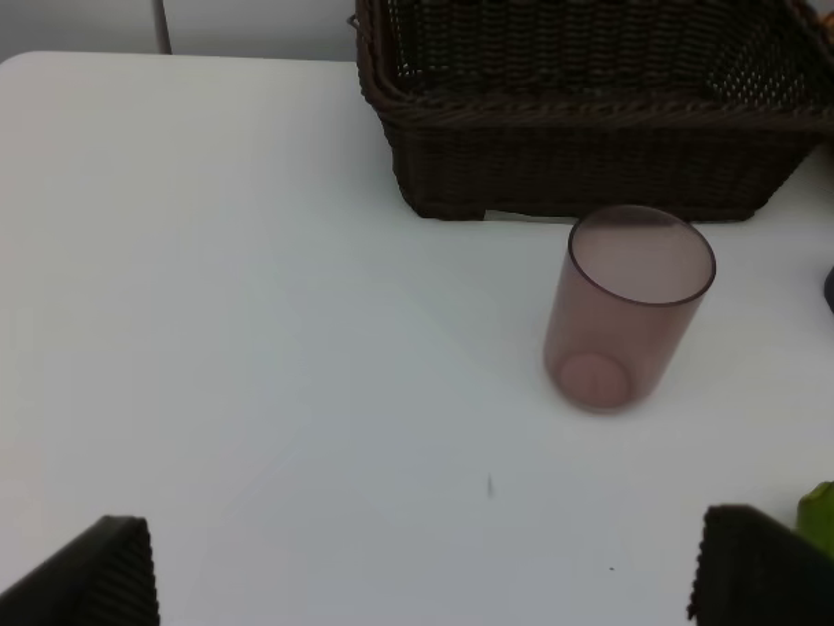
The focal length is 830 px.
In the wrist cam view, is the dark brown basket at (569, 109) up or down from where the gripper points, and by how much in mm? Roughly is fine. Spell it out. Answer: up ten millimetres
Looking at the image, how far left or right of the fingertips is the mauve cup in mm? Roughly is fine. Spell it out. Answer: right one hundred seventeen millimetres
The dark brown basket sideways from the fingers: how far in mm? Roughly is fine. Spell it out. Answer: right ninety-one millimetres
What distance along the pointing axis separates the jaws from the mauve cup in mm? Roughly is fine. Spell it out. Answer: two hundred ninety-nine millimetres
